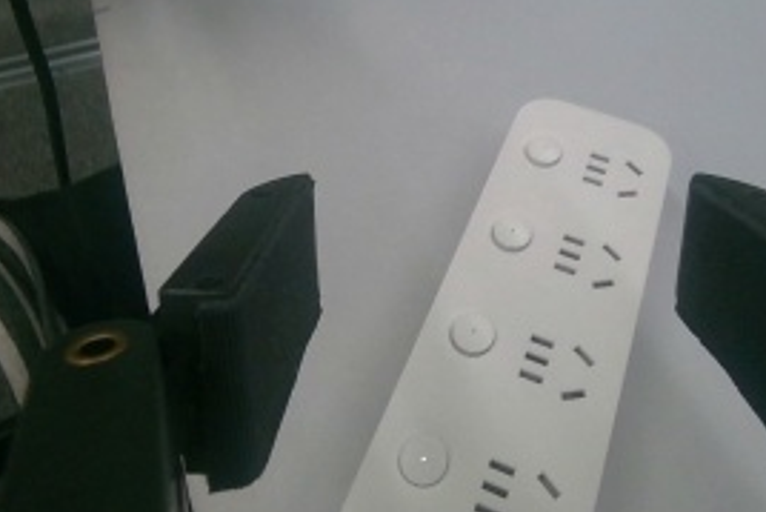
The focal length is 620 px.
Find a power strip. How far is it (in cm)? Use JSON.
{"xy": [487, 450], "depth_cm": 18.5}
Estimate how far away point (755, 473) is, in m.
0.215
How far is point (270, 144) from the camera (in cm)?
29.0
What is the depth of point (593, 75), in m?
0.330
